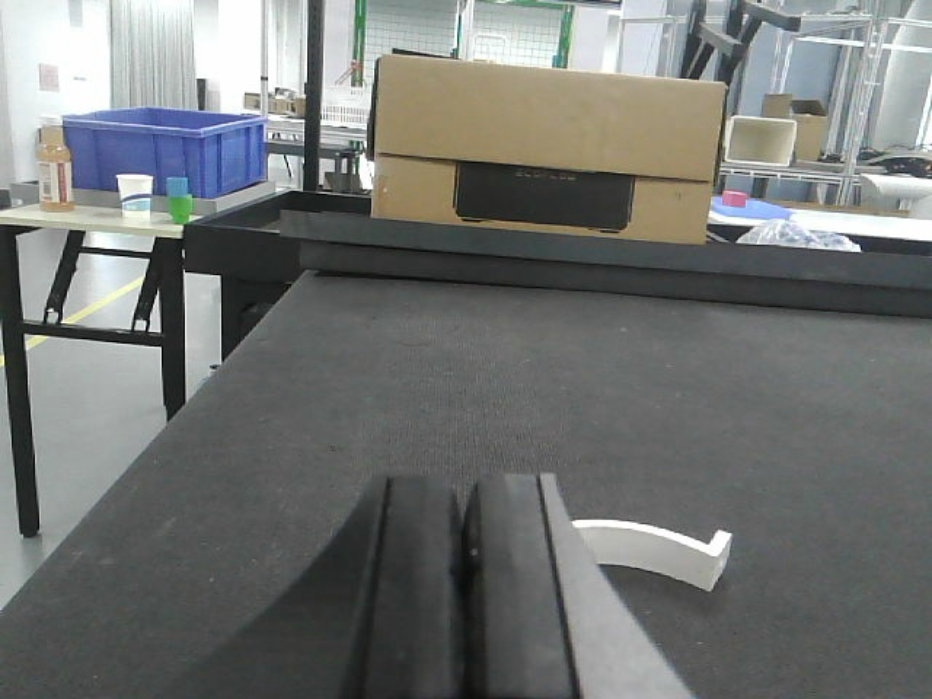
Is the gripper opening of 45cm too narrow to fit around the cardboard box seen at (x=481, y=144)? Answer yes or no. no
Horizontally in the photo, is the path from the ribbed blue crate seen at (x=211, y=149) to the cardboard box seen at (x=481, y=144) to the right or to the left? right
If the gripper picked up the ribbed blue crate seen at (x=211, y=149), would it bring it closer to the camera or farther from the camera to place it at the cardboard box seen at (x=481, y=144)? closer
